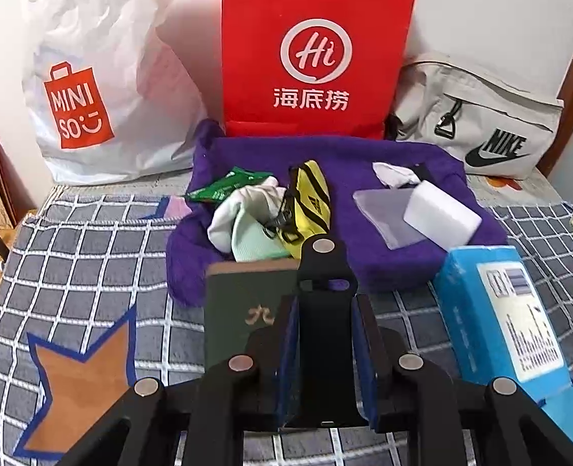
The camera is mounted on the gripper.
| depth reading for the spot at pixel x=125, y=293 (cm) | 26.7 |
| depth reading for the spot at pixel x=549, y=365 (cm) | 16.9 |
| farther from camera (the spot at pixel x=483, y=171 vs the spot at pixel x=200, y=347) | spot at pixel x=483, y=171 |
| direct distance the spot at pixel x=325, y=460–the spot at pixel x=125, y=293 (cm) | 22.6 |
| the spot at pixel x=67, y=245 range from camera (cm) | 29.4 |
| 3D distance between the spot at pixel x=517, y=375 and the spot at pixel x=549, y=365 (cm) | 4.2 |
